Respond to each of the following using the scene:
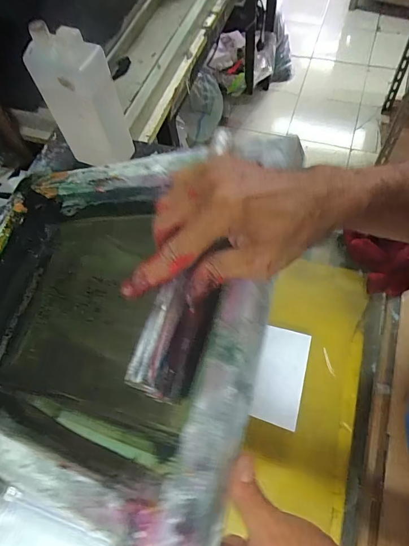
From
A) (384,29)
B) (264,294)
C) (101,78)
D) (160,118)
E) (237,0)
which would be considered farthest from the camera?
(384,29)

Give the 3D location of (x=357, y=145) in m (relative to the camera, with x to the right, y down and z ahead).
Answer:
(0.702, -0.585, 1.668)

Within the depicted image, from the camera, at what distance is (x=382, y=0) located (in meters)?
1.834

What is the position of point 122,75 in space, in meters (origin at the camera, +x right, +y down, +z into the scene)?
(-0.169, -0.405, 0.744)

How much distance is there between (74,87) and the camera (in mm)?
481

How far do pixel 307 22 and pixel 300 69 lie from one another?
0.611 metres

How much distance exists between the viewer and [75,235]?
1.605 ft

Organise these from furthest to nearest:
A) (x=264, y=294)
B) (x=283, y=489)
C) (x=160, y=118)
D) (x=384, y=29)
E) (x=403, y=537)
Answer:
(x=384, y=29), (x=160, y=118), (x=283, y=489), (x=403, y=537), (x=264, y=294)

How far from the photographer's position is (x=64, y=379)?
36.9 centimetres

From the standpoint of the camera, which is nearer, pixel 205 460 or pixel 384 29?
pixel 205 460

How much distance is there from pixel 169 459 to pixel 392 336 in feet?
1.128

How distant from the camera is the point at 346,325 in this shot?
1.730 ft

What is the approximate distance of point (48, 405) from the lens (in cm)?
36.2

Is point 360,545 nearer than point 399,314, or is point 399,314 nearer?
point 360,545

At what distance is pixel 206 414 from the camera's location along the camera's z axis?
0.244 metres

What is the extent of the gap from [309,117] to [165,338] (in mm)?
1886

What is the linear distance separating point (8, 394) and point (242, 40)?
163.3 centimetres

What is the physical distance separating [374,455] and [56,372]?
0.372 metres

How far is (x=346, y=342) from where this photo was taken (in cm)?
52.2

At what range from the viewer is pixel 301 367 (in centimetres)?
47.1

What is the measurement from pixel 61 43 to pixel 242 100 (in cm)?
130.0

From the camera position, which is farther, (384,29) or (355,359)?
(384,29)

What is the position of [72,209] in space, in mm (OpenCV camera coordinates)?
(-193, -92, 528)
